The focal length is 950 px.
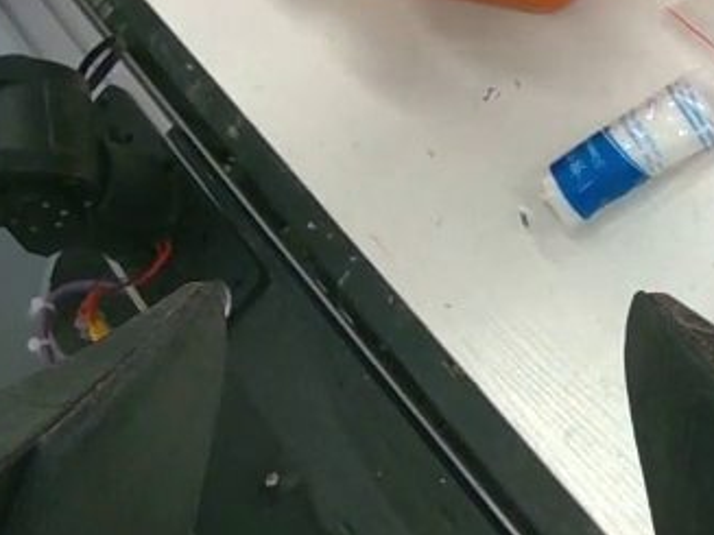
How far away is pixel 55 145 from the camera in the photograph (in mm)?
481

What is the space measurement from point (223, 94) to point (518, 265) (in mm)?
238

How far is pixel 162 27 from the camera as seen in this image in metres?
0.643

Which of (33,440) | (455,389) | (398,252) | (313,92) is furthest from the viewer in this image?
(313,92)

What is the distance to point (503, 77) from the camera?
49.0cm

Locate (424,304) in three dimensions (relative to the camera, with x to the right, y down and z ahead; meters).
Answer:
(0.036, 0.018, 0.487)

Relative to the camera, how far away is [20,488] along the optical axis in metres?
0.080

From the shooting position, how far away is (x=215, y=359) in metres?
0.147

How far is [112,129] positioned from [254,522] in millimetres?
270

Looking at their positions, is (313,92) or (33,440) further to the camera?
(313,92)

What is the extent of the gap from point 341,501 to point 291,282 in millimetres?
122

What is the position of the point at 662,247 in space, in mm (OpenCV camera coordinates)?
(141, -9, 426)

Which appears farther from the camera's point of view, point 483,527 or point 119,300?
point 119,300

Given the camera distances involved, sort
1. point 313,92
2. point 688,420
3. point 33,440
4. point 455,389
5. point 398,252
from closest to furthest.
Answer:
point 33,440 < point 688,420 < point 455,389 < point 398,252 < point 313,92

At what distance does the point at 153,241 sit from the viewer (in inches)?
22.54

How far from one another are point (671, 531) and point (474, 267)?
35.9 cm

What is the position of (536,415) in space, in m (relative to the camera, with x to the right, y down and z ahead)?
(0.084, 0.069, 0.443)

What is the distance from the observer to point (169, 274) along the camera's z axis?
0.581m

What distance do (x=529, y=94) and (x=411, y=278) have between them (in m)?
0.113

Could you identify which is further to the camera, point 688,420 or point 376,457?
point 376,457

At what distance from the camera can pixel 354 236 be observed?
20.47 inches

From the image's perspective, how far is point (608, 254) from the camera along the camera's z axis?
439mm

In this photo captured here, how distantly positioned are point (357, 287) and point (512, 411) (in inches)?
4.47
